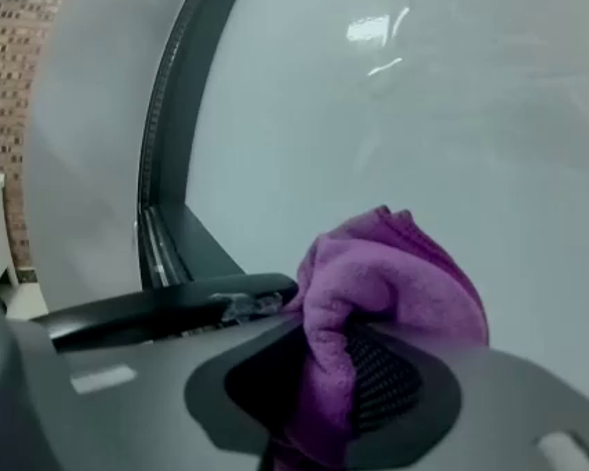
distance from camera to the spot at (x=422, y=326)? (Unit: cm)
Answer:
8.6 cm.
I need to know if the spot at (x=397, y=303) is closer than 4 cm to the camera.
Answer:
No.
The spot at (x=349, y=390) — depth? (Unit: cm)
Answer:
9.2 cm.
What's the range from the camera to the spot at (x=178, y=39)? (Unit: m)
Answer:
0.279 m.
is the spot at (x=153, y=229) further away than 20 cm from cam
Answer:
Yes.
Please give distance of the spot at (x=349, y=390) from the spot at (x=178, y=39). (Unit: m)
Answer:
0.544 m.
